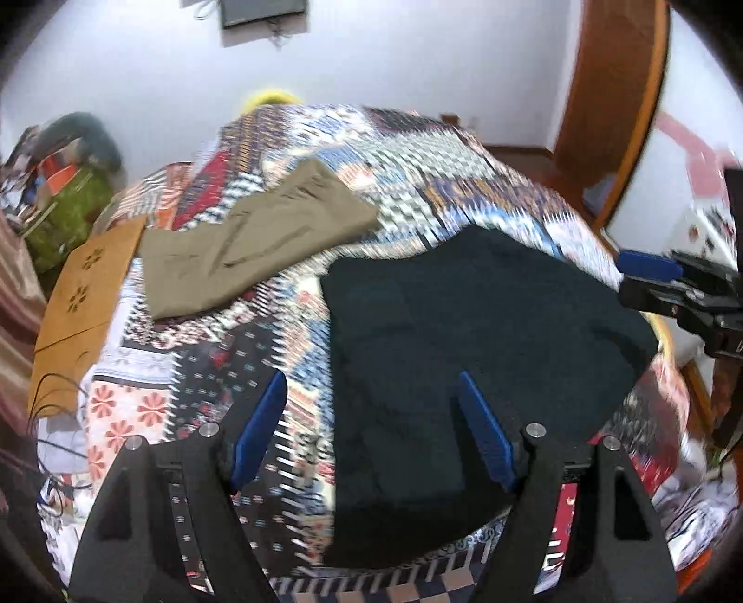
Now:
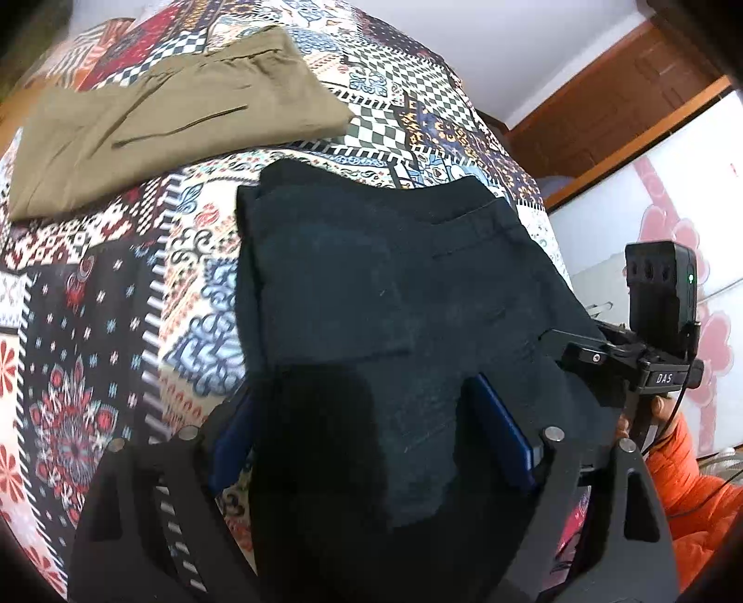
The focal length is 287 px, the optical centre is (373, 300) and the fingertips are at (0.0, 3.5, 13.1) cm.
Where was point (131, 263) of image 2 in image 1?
[260, 333]
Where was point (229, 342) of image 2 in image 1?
[327, 361]
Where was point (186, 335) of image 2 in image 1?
[301, 362]
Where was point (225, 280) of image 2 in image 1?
[322, 331]
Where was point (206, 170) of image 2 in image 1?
[295, 271]
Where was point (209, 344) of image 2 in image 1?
[315, 364]
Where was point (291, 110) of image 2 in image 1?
[340, 218]
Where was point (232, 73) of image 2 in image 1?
[292, 202]
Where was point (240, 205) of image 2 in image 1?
[323, 289]
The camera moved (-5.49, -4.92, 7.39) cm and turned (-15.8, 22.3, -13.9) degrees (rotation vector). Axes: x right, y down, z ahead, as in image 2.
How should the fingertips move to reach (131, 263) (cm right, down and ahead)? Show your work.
Same point in image 1: (260, 333)
Lens distortion: too large to triangulate
Estimated depth ≈ 12.4 cm
Right of the camera ≈ -14.4 cm
Down from the camera ≈ -2.2 cm
From the fingertips = (right, down, depth) − fingertips = (-14.4, -2.2, 12.4) − (0.0, 3.5, 13.1) = (-14.4, -5.7, -0.7) cm
Is that point where the fingertips would close? no
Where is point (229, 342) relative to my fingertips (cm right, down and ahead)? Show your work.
Same point in image 1: (327, 361)
Lens distortion: noticeable, but triangulation still works here
Without the rotation = (327, 361) rotated by (15.8, -22.3, 13.9) degrees = (194, 254)
Disparity in y = 254 − 342 = -88 px
Pixels from centre = 254 − 300 = -46 px
Depth = (focal length × move down − pixels from centre × move ahead) / disparity = (287 × (-4.92) − (-46) × 7.39) / (-88) = (-1412.04 − (-339.94)) / (-88) = -1072.1 / (-88) = 12.2 cm
Right of the camera ≈ -6.8 cm
Down from the camera ≈ 2.0 cm
From the fingertips = (right, down, depth) − fingertips = (-6.8, 2.0, 12.2) − (0.0, 3.5, 13.1) = (-6.8, -1.5, -0.9) cm
Is that point where the fingertips would close? no
